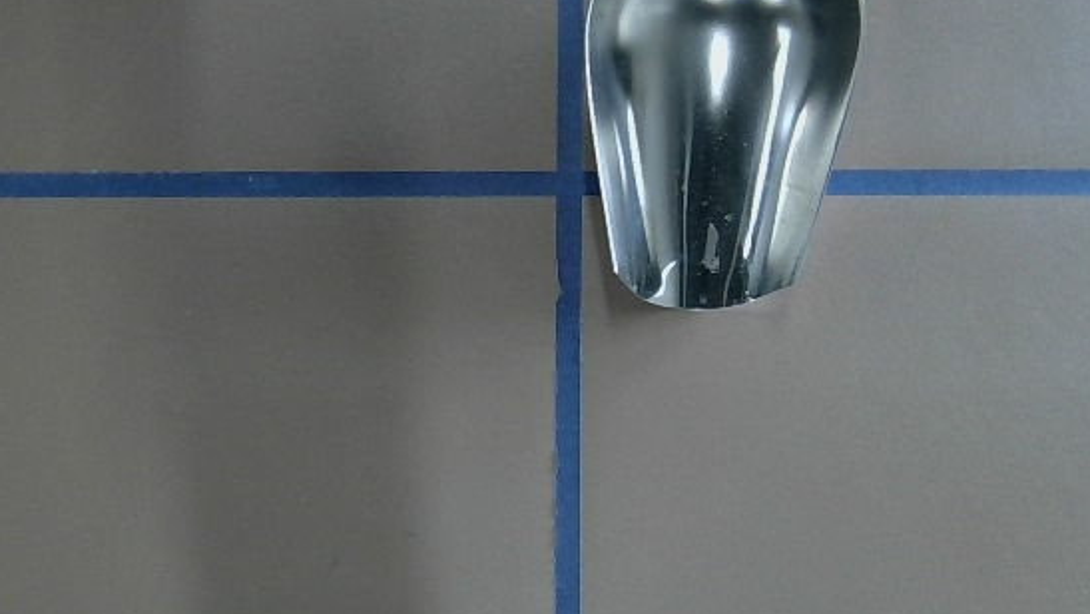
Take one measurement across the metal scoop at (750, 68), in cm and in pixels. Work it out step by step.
Actual span ≈ 9.5 cm
Opposite edges: (584, 68), (853, 68)
Span in the image = 853 - 584 = 269 px
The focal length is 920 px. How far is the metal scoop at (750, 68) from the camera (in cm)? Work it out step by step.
Distance = focal length × actual span / span in the image = 920 × 9.5 / 269 = 32.5 cm
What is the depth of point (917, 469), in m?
0.362
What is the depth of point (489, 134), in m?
0.364
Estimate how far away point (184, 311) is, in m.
0.366
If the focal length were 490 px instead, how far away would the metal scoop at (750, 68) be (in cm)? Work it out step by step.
Distance = focal length × actual span / span in the image = 490 × 9.5 / 269 = 17.3 cm
